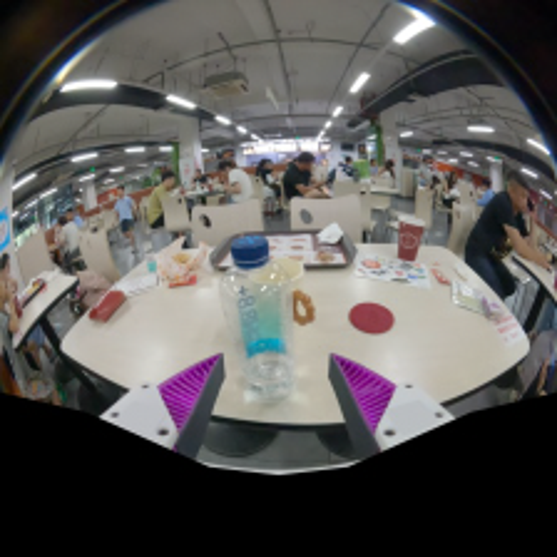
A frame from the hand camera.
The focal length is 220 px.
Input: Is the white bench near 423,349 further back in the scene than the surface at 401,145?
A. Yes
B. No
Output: B
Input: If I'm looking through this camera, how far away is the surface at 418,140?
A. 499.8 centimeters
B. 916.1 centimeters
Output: A
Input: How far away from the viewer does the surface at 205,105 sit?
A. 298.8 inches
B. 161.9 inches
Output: B
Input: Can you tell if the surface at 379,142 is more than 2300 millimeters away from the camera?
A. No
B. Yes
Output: B
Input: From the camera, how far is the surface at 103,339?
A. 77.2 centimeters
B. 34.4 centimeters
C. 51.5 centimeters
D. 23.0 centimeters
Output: B
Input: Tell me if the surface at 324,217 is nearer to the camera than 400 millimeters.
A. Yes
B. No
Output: B
